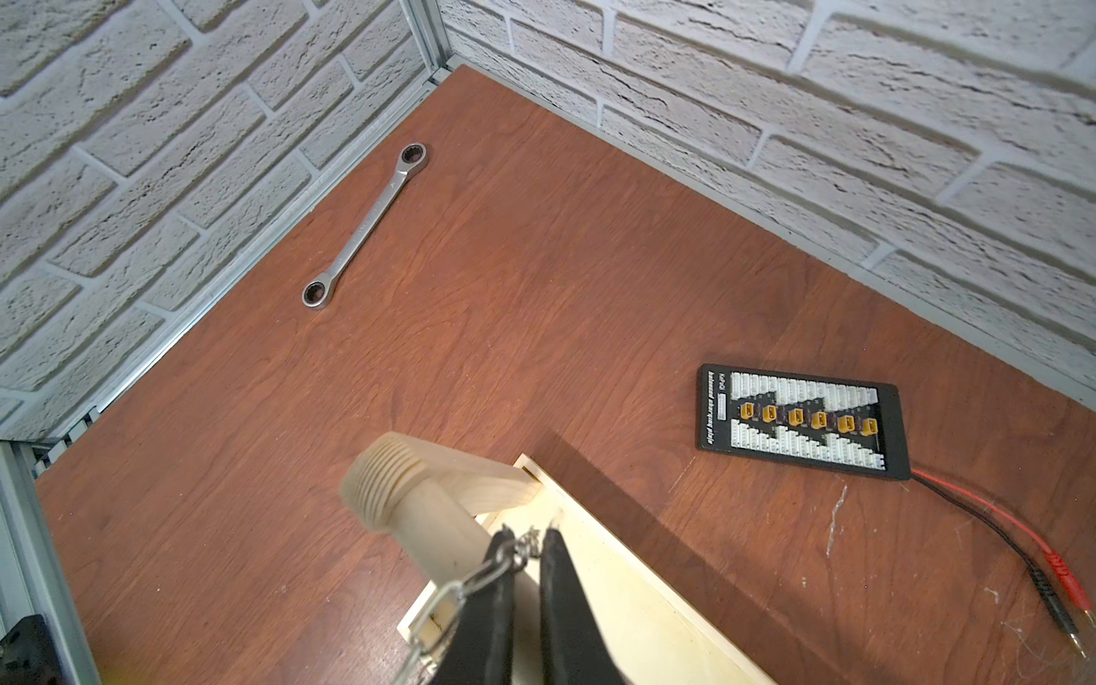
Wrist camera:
When you look at this picture and think about how far things are from the camera, which would you say is nearer, the black charging board or the wrench?
(1) the wrench
(2) the black charging board
Answer: 2
What's the grasp width for the black charging board?
(1) 4.0 centimetres
(2) 6.8 centimetres
Answer: 2
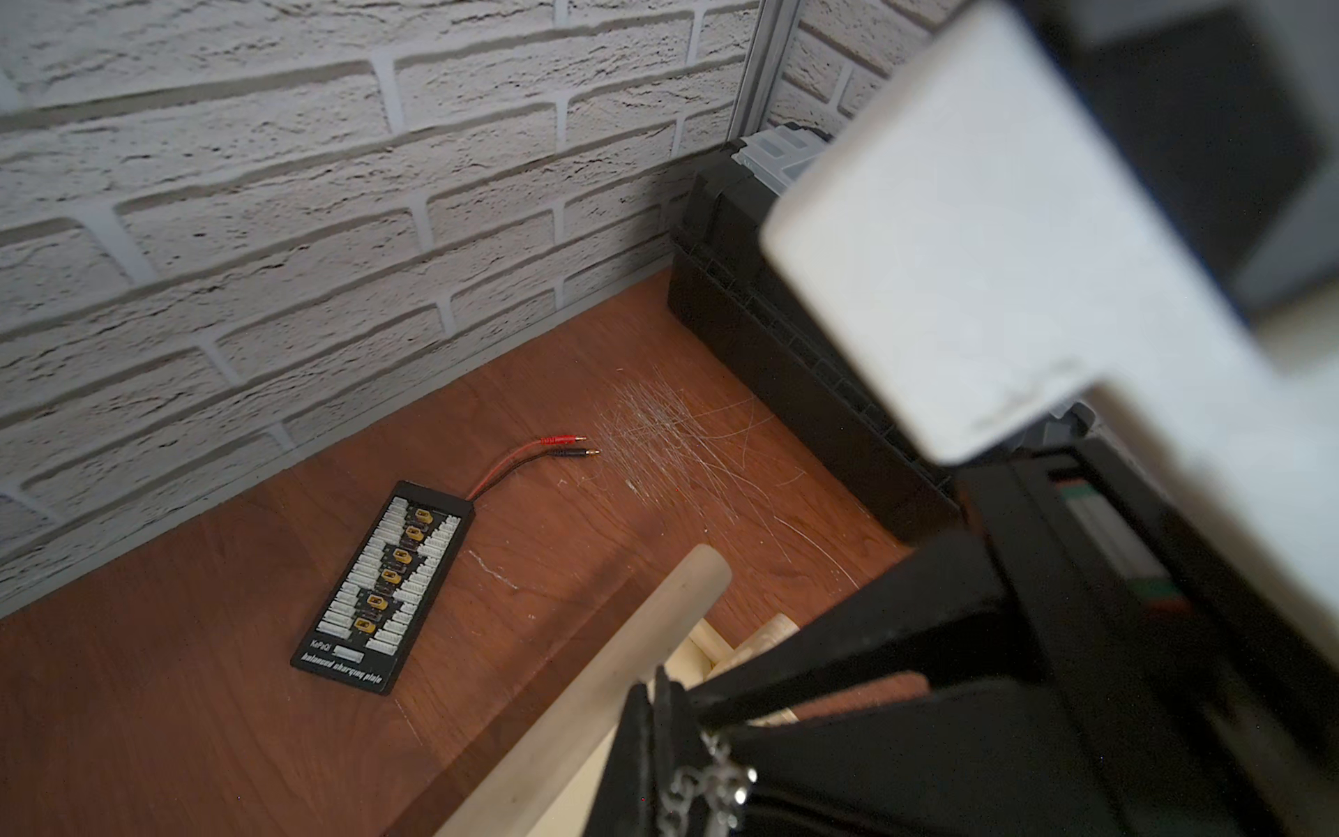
What's the grasp width for the black connector board?
(1) 14.3 centimetres
(2) 3.7 centimetres
(3) 7.2 centimetres
Answer: 3
